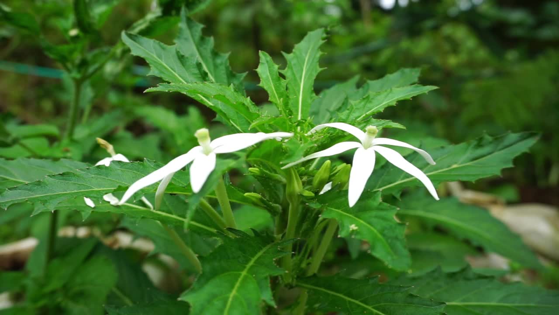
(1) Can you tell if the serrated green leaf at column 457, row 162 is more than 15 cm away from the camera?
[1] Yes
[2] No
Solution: [1]
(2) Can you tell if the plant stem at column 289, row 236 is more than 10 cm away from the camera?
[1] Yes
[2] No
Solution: [1]
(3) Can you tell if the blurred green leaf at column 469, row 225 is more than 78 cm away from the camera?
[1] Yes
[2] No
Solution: [2]
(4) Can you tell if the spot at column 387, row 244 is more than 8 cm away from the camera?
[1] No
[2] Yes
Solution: [2]
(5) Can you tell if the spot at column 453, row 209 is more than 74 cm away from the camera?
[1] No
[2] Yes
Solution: [1]
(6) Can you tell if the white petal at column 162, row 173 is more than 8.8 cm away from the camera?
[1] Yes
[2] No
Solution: [1]
